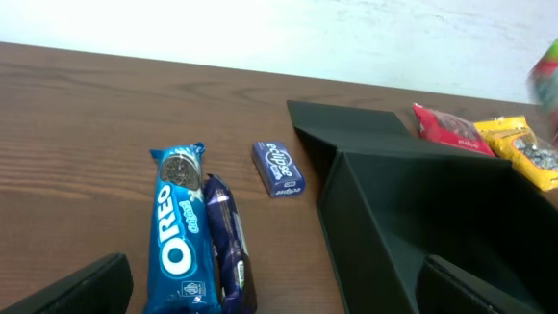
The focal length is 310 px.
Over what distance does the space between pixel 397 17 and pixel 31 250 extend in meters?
0.660

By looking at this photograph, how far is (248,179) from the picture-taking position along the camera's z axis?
1.180ft

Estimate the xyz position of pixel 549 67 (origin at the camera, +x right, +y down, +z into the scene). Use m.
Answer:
(0.180, -0.059, 0.210)

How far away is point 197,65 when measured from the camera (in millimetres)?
580

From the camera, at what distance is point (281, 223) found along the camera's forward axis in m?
0.318

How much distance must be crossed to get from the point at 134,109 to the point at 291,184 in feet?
0.822

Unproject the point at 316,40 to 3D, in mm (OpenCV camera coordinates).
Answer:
(71, -224, 609)

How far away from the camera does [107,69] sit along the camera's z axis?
50.3cm

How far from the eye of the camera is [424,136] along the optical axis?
0.500 metres

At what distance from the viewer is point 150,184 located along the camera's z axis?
326mm

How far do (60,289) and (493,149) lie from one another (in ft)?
1.982

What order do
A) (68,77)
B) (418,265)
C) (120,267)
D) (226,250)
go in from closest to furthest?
(120,267)
(226,250)
(418,265)
(68,77)

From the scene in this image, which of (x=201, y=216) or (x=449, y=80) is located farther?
(x=449, y=80)

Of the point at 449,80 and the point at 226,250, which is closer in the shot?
the point at 226,250

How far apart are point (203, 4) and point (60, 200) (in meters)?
0.405

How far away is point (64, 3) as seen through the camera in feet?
1.663

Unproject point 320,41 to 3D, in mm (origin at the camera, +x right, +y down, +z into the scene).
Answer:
(81, -223, 611)

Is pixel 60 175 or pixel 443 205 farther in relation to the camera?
pixel 443 205

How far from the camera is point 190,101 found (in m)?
0.473

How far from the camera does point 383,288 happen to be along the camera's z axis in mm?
211

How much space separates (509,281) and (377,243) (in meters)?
0.192

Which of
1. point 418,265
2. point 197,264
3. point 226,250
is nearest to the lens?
point 197,264

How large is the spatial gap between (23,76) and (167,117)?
22.6cm
